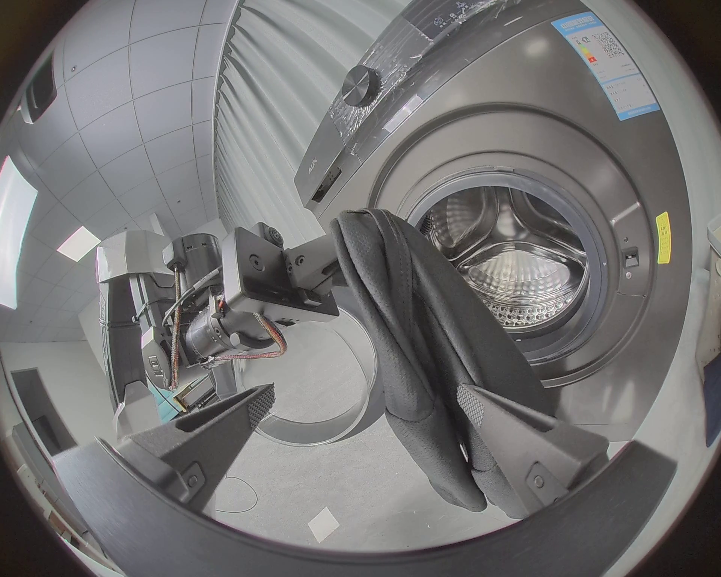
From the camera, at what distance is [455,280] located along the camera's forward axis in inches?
4.13

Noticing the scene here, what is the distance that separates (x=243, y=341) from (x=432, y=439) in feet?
0.465

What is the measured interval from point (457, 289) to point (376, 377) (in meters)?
0.353

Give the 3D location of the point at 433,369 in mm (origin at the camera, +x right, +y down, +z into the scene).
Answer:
(41, 46, 103)

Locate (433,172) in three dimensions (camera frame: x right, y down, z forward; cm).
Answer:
(9.5, -15.4, 22.7)

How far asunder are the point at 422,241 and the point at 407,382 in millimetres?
79

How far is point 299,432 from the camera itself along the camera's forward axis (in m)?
0.347

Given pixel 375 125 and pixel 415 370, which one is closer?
pixel 415 370

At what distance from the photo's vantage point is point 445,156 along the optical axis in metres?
0.203

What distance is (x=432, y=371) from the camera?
10.2 centimetres

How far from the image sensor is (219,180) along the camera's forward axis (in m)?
2.437

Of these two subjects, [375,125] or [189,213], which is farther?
[189,213]

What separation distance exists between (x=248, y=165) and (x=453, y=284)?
2.170m

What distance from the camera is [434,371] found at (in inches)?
4.04

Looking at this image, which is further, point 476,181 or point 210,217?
point 210,217

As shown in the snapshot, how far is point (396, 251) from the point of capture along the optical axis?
0.339ft

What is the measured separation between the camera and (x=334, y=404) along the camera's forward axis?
390 millimetres

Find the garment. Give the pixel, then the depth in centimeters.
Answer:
[420, 337], 10.3 centimeters
